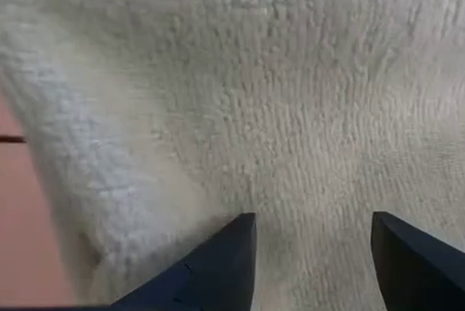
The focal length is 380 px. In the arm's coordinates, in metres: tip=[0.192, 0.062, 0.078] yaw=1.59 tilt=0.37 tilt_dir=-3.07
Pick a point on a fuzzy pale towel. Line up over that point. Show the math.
Fuzzy pale towel: pixel (299, 106)
Spot straight below the gripper: (311, 219)
Offset right in the picture ≈ -0.004 m
Offset up in the picture ≈ 0.037 m
Picture right, in the arm's axes = (cos(yaw), sin(yaw)) = (cos(1.59), sin(1.59)) = (-0.019, 1.000)
Picture up, in the arm's axes = (-sin(yaw), cos(yaw)) = (-1.000, -0.019)
Move = offset right * picture right + offset up * picture up = -0.004 * (-0.019, 1.000) + 0.037 * (-1.000, -0.019) = (-0.037, -0.005) m
Goal = tip + move = (0.192, 0.062) + (-0.037, -0.005) = (0.155, 0.057) m
Length of the move = sqrt((-0.037)^2 + (-0.005)^2) = 0.037 m
Already lined up (within 0.02 m)? 0.037 >= 0.02, so no
